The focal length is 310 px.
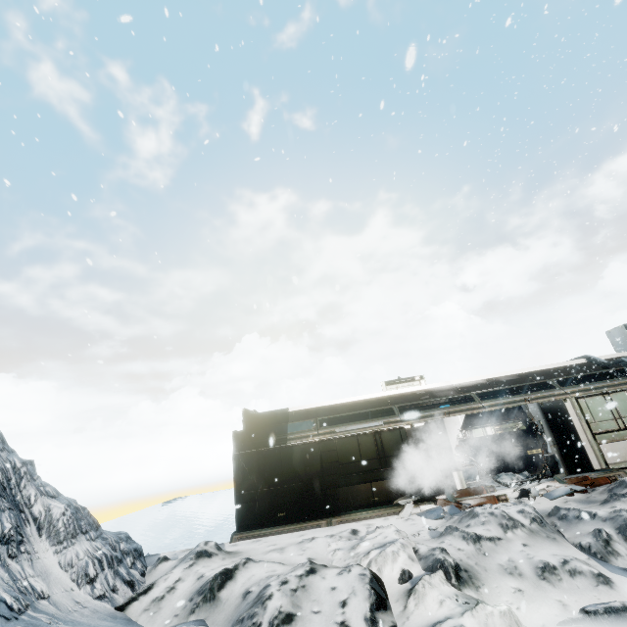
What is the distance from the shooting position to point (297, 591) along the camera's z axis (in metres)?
6.69

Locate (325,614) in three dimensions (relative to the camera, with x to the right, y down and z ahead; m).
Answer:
(0.24, 5.87, 6.11)

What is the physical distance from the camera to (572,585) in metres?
6.39

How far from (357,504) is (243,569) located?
5346mm

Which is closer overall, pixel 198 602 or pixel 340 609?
pixel 340 609

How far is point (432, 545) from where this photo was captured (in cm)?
797

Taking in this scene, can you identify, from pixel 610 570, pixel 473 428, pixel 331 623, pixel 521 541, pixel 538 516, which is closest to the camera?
pixel 331 623

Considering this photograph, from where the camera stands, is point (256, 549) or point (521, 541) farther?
point (256, 549)

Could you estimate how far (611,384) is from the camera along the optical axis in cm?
1350

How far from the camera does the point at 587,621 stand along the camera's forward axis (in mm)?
5672

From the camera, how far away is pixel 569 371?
616 inches

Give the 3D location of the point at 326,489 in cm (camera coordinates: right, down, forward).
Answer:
(52, 688, 1226)

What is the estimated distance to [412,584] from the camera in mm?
6699

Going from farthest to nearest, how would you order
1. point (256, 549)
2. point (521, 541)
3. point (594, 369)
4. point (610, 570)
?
point (594, 369) → point (256, 549) → point (521, 541) → point (610, 570)

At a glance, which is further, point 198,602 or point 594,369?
point 594,369

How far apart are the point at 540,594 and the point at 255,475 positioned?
938cm

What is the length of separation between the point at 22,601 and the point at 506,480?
1488cm

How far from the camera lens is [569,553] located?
24.1 ft

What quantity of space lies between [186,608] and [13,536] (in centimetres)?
435

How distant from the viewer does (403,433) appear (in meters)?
12.8

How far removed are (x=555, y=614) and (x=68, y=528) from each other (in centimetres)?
1121

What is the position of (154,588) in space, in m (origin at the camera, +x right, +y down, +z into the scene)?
(-4.04, 6.98, 7.96)

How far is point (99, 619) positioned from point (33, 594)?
147 centimetres
